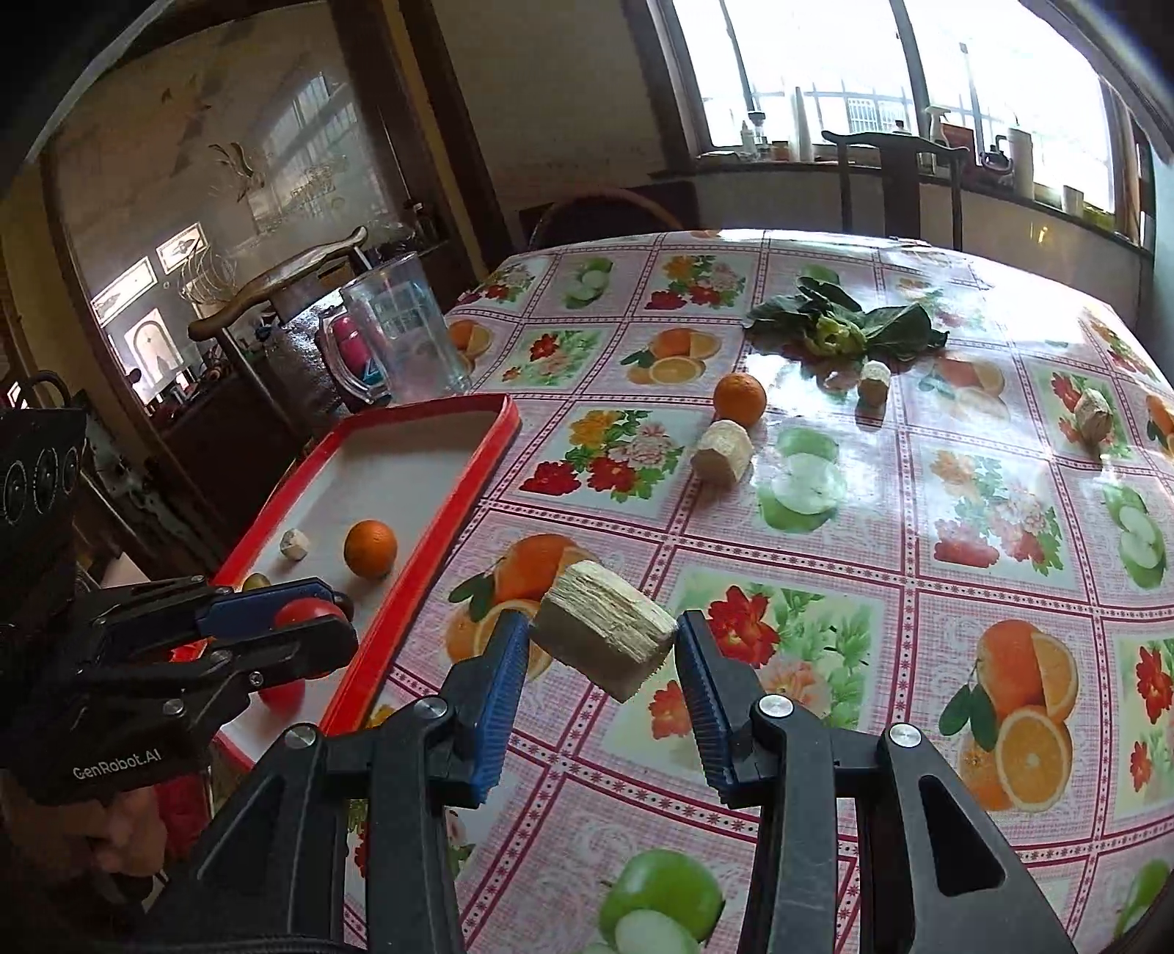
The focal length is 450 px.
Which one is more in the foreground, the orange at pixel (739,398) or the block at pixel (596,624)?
The block, it seems.

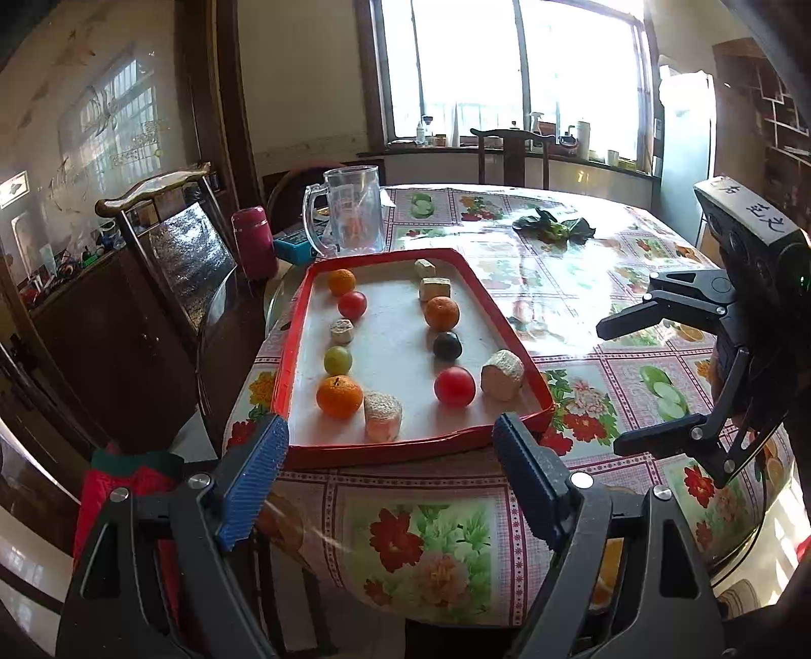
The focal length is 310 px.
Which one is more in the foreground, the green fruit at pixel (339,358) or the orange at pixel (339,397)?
The orange, it seems.

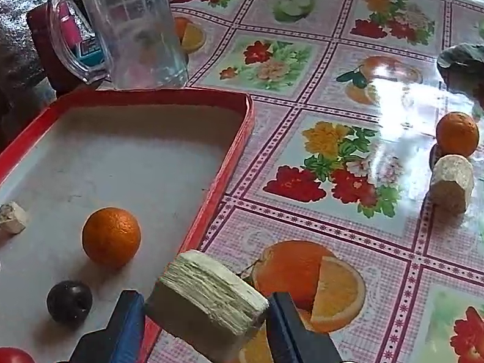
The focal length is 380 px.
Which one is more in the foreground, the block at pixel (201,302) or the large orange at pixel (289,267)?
The block, it seems.

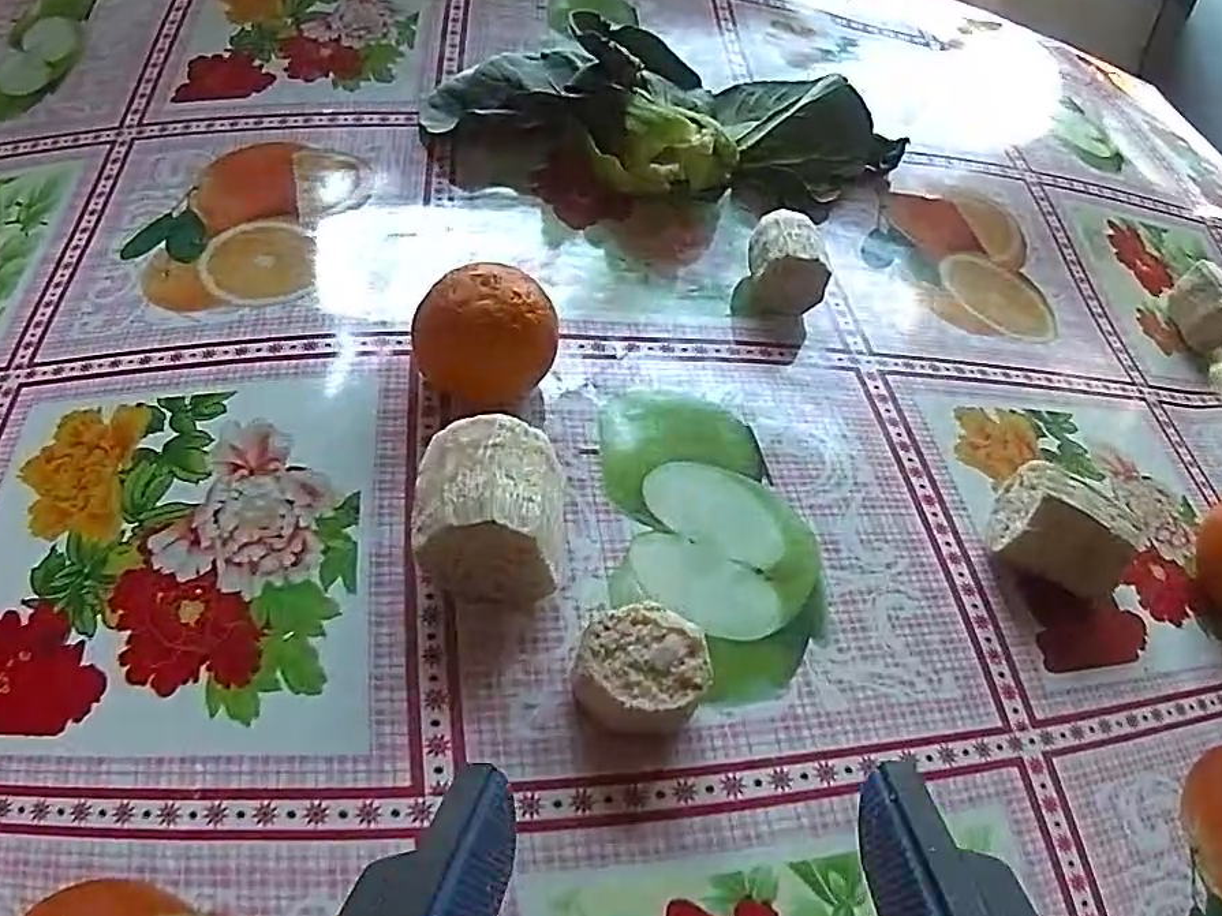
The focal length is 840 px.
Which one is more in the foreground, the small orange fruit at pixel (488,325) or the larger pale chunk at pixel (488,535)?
The larger pale chunk, it seems.

